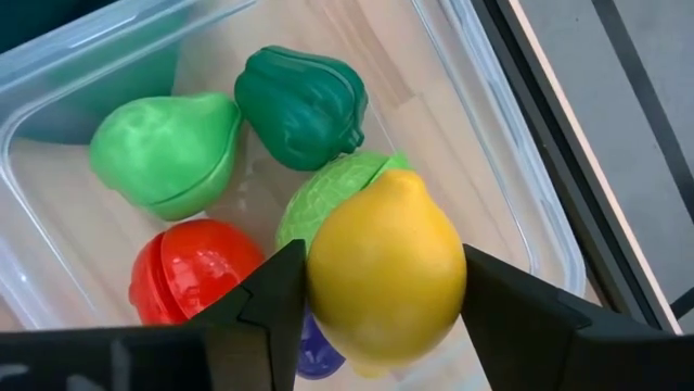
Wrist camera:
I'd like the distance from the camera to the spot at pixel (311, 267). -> Somewhere near 94 millimeters.
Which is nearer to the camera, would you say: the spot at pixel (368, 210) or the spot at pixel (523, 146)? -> the spot at pixel (368, 210)
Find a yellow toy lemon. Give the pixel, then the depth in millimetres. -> (387, 269), 85 millimeters
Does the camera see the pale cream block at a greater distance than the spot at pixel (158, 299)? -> I can't see the pale cream block here.
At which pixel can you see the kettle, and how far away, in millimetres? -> I can't tell, because I don't see any kettle.
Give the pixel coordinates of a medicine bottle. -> I don't see the medicine bottle anywhere in the frame.
